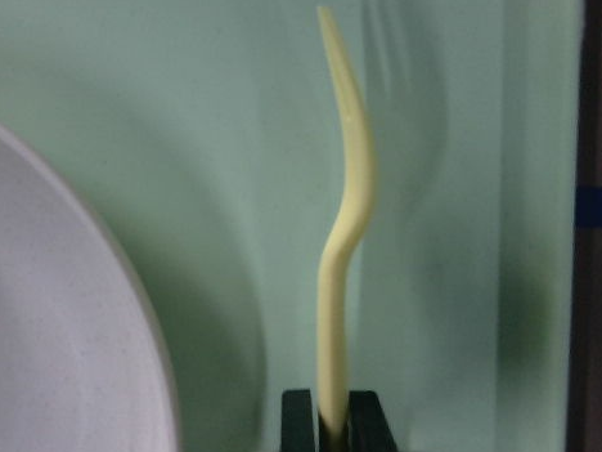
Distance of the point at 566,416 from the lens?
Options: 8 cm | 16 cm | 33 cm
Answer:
16 cm
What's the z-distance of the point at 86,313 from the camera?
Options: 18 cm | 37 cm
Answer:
18 cm
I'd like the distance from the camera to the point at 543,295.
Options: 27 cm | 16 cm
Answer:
16 cm
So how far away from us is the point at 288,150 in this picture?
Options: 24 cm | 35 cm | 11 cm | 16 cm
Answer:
16 cm
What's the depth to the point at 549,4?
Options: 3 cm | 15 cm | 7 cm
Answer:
15 cm
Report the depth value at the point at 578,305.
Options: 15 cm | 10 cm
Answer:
15 cm
